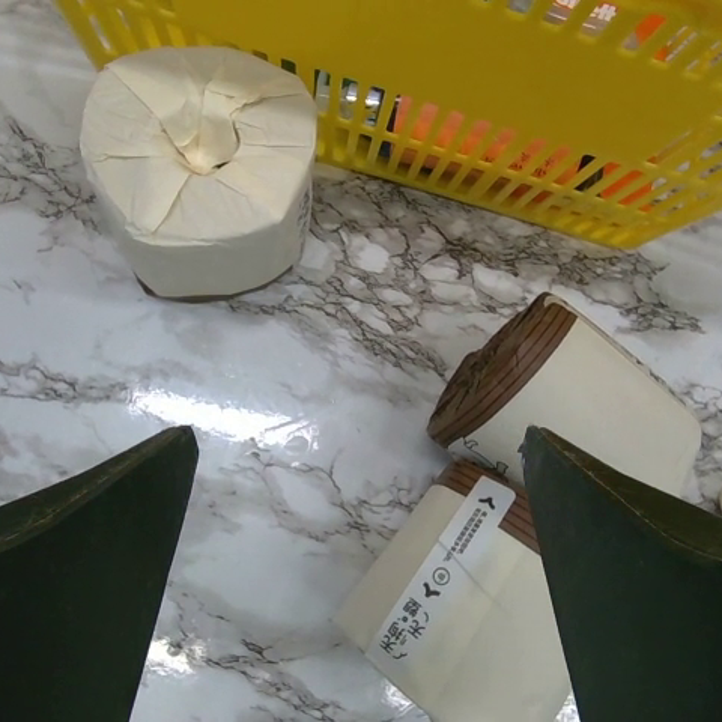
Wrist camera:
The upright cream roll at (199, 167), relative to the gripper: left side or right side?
left
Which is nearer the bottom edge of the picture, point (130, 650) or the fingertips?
point (130, 650)
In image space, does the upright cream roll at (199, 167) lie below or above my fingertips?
above
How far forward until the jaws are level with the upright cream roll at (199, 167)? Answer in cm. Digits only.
18
